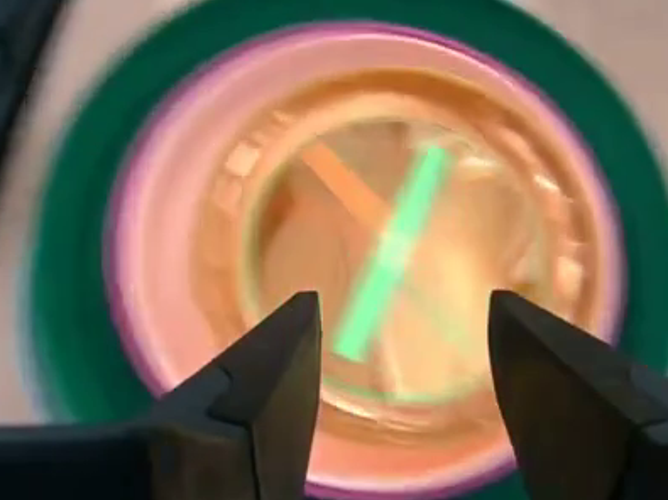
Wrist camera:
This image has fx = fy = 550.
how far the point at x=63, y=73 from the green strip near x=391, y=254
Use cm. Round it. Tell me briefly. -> The Euclidean distance from the point at x=63, y=73 to the green strip near x=391, y=254 measures 18 centimeters.
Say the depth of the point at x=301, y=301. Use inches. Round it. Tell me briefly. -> The point at x=301, y=301 is at a depth of 4 inches.
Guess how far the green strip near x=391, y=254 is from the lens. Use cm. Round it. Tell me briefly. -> The depth of the green strip near x=391, y=254 is 21 centimeters.
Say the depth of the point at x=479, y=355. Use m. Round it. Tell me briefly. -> The point at x=479, y=355 appears at a camera distance of 0.20 meters.
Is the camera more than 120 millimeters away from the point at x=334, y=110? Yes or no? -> yes
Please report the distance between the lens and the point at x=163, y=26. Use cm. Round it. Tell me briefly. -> Measured from the camera, the point at x=163, y=26 is 22 centimeters away.
